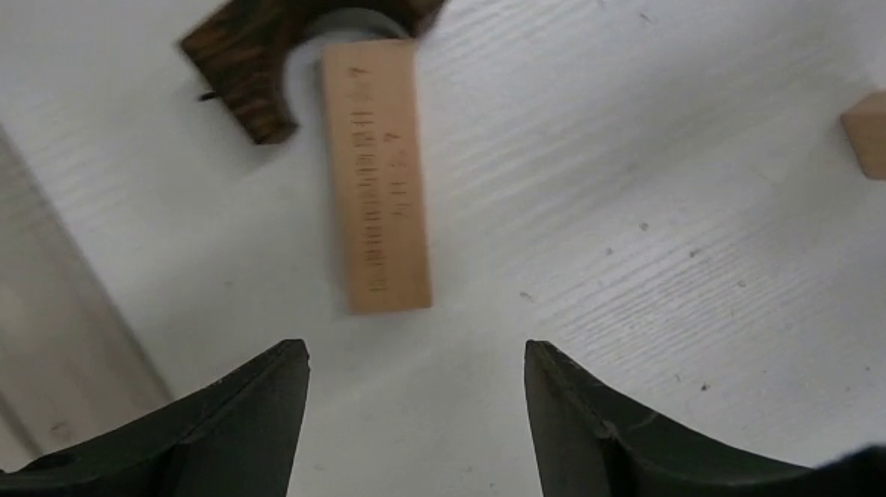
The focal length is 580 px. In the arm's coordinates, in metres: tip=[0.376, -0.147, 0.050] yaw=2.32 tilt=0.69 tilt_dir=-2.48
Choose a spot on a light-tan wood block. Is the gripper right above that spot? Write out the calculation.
Light-tan wood block: at (368, 76)
Where the gripper would land: (408, 317)
Offset right in the picture ≈ -0.010 m
Offset up in the picture ≈ 0.070 m
Picture right, in the arm's axes = (cos(yaw), sin(yaw)) = (cos(2.32), sin(2.32)) = (-0.681, 0.732)
Picture up, in the arm's axes = (-sin(yaw), cos(yaw)) = (-0.732, -0.681)
Move = offset right × picture right + offset up × picture up = -0.010 × (-0.681, 0.732) + 0.070 × (-0.732, -0.681) = (-0.044, -0.055) m
Goal = tip + move = (0.376, -0.147) + (-0.044, -0.055) = (0.332, -0.202) m
Distance to move = √((-0.044)² + (-0.055)²) = 0.070 m
Lined up (within 0.02 m)? 0.070 ≥ 0.02, so no
